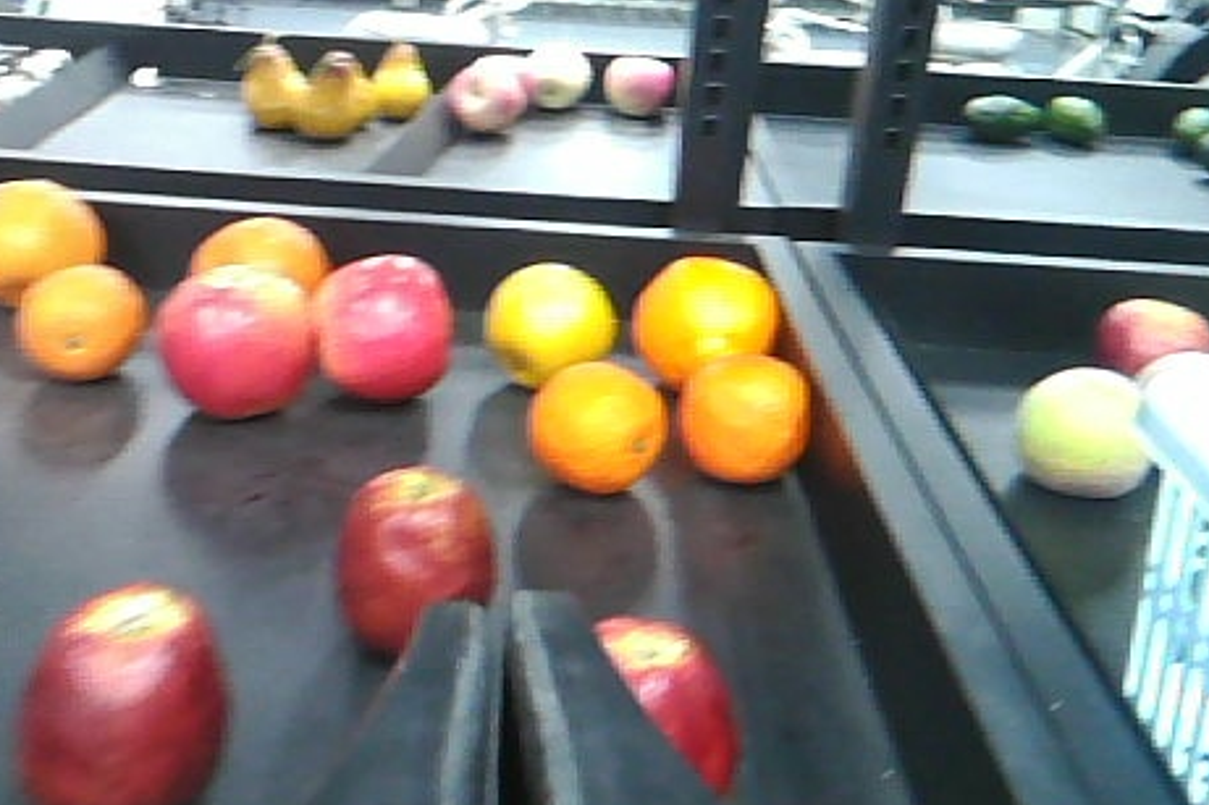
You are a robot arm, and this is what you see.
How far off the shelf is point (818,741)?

It's 0 cm up.

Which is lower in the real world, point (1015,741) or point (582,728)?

Point (1015,741) is lower.

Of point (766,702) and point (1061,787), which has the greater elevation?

Point (1061,787) is higher.

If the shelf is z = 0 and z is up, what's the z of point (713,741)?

Its height is 6 cm.

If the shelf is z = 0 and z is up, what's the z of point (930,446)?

Its height is 7 cm.

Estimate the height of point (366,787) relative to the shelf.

Its height is 28 cm.

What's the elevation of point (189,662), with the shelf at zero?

Its height is 7 cm.

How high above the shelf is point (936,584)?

It's 7 cm up.

